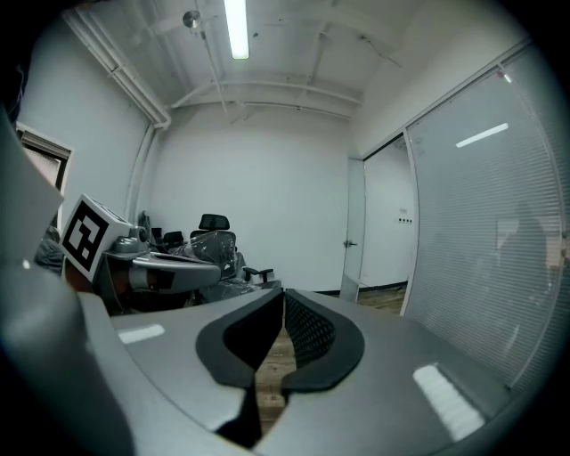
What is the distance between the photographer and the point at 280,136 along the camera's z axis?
6.443ft

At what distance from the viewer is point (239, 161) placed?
1.904m

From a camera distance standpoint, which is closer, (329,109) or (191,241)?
(191,241)

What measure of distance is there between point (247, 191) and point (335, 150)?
64.72 inches

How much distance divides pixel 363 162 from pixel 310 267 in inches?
73.50

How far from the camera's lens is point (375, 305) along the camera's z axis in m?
1.691

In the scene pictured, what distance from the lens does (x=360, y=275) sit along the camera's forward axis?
1.915 meters

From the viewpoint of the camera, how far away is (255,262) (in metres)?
1.930

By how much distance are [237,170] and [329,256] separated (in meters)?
1.965

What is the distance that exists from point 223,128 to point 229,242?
1.945 meters

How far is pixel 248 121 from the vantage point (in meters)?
1.904

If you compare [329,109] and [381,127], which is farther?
[329,109]

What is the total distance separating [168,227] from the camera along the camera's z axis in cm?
178.6

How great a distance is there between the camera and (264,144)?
6.365 ft

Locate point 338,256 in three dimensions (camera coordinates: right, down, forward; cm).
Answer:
(85.8, 49.4, 206.9)

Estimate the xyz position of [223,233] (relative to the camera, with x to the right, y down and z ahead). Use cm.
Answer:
(-67.9, 8.0, 139.4)
